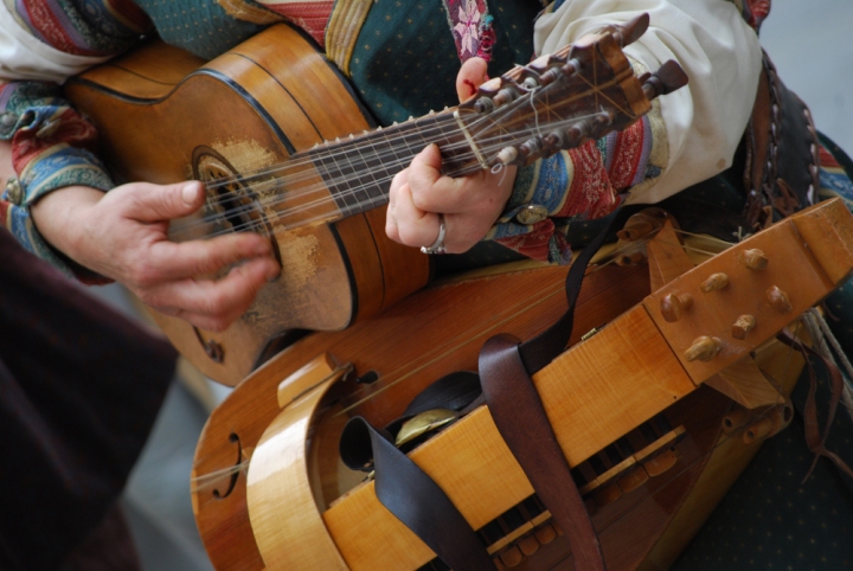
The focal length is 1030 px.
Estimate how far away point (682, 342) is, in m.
0.815
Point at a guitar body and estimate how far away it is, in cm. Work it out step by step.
Position in the image: (250, 135)
Edge pixels: (158, 43), (346, 324)
Apparent size = √((346 - 158)² + (324 - 43)²) = 338 px
Real size ≈ 35.9 cm
Depth = focal length · real size / apparent size = 1030 · 35.9 / 338 = 109.4 cm
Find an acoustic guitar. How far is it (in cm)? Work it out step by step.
Position in the image: (316, 178)
Edge pixels: (122, 178), (681, 83)
Apparent size = √((681 - 122)² + (178 - 83)²) = 567 px
Real size ≈ 58.1 cm
Depth = focal length · real size / apparent size = 1030 · 58.1 / 567 = 105.5 cm
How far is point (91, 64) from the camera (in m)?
1.313
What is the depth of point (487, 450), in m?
0.861
